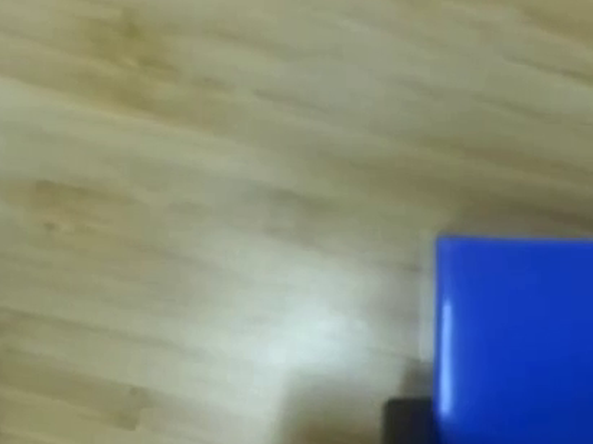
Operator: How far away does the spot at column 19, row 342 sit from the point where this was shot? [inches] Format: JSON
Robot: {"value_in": 7.6}
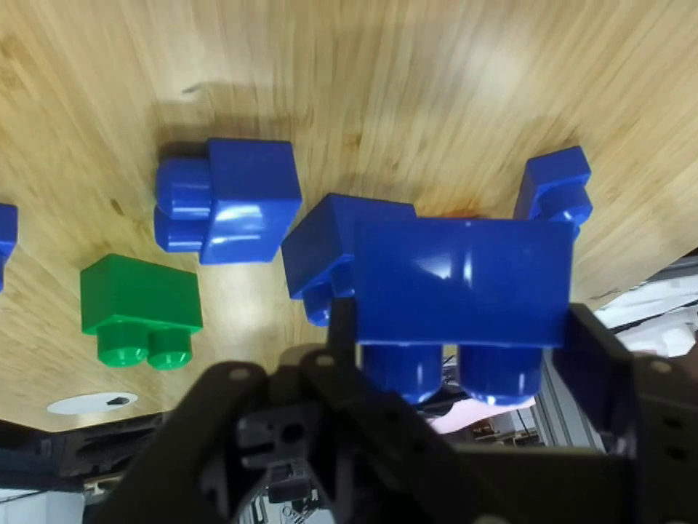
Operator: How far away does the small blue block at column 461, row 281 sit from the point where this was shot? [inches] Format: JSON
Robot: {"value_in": 5.8}
